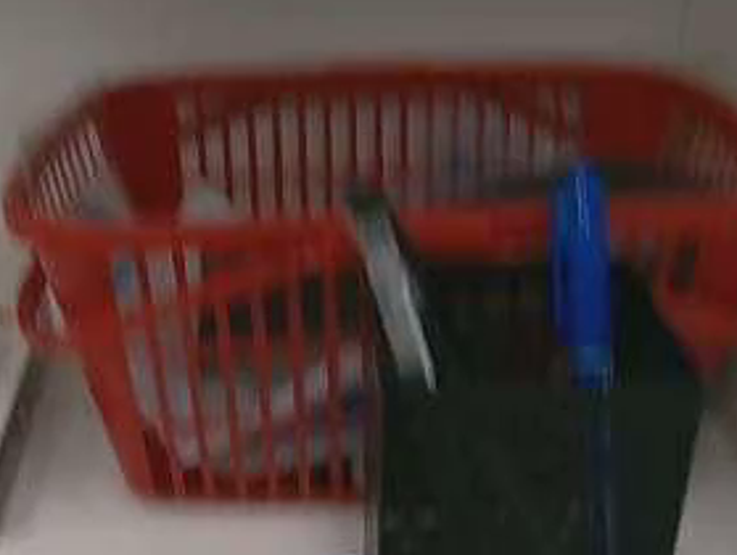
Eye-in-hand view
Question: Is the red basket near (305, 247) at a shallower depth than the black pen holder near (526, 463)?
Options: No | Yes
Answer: No

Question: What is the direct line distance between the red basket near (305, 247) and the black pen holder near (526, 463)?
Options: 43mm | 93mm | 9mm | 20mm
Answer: 93mm

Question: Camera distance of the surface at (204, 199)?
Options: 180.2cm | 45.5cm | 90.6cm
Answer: 45.5cm

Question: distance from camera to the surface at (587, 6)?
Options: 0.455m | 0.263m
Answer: 0.455m

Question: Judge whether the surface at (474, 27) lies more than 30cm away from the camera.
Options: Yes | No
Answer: Yes

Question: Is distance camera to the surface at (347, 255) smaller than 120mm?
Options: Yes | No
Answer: No

